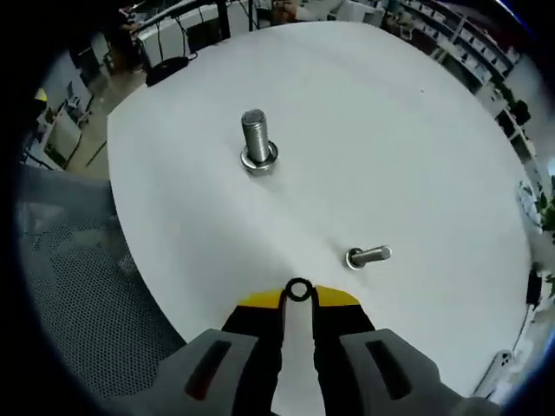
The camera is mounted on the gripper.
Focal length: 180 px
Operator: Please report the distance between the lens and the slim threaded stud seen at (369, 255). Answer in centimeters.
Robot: 11.8
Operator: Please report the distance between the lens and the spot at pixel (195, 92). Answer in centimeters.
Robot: 23.5
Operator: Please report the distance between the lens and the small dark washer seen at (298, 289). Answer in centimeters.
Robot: 12.6
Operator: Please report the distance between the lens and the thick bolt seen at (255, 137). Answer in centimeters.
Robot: 14.1
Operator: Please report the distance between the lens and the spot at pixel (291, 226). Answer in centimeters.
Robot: 16.9
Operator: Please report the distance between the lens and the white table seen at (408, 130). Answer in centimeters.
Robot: 22.7
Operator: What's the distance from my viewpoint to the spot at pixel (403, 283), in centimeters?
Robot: 15.3
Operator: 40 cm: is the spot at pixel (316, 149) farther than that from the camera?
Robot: no
